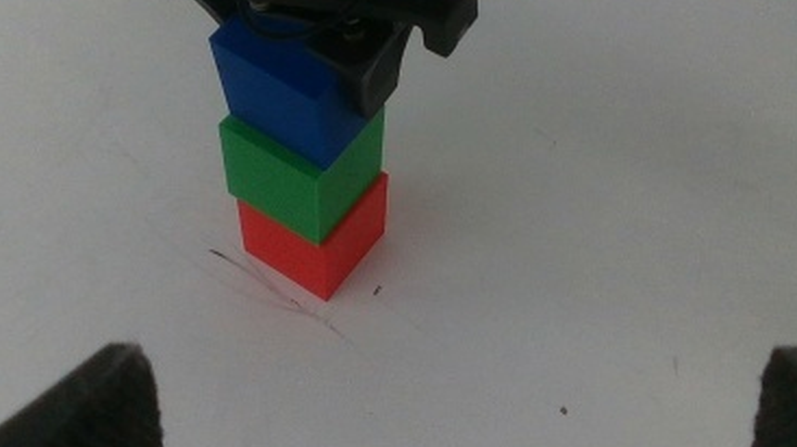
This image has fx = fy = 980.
I need to move sideways to line up with the green cube at (300,194), and the move is five centimetres left.
From the end effector fingertips to the small matte blue cube at (285,96) it is twenty-five centimetres.
The green cube at (300,194) has a depth from the camera of forty-one centimetres.
